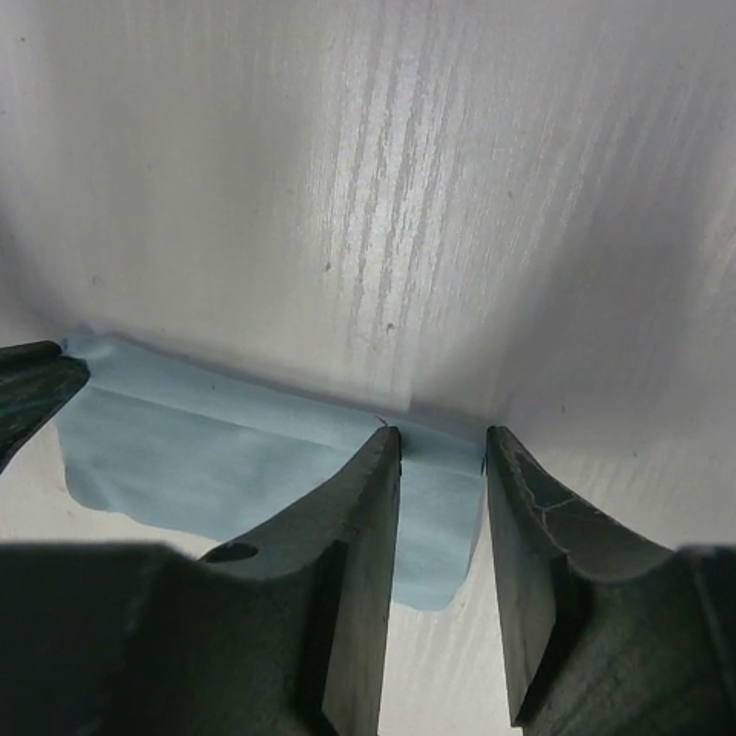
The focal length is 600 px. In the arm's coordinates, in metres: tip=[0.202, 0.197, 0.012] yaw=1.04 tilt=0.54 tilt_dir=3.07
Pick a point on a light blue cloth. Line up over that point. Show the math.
Light blue cloth: at (177, 445)
Spot straight below the gripper: (448, 428)
Error right in the image ~ -0.085 m
Error up in the image ~ -0.017 m
Image right, in the arm's axes = (cos(yaw), sin(yaw)) = (cos(1.04), sin(1.04)) = (0.506, 0.862)
Image up, in the arm's axes = (-sin(yaw), cos(yaw)) = (-0.862, 0.506)
Move = error right * image right + error up * image up = -0.085 * (0.506, 0.862) + (-0.017) * (-0.862, 0.506) = (-0.028, -0.082) m
Goal = tip + move = (0.202, 0.197) + (-0.028, -0.082) = (0.174, 0.115) m
Length of the move = sqrt((-0.028)**2 + (-0.082)**2) = 0.087 m
Lined up before the move (within 0.02 m)? 0.087 >= 0.02, so no
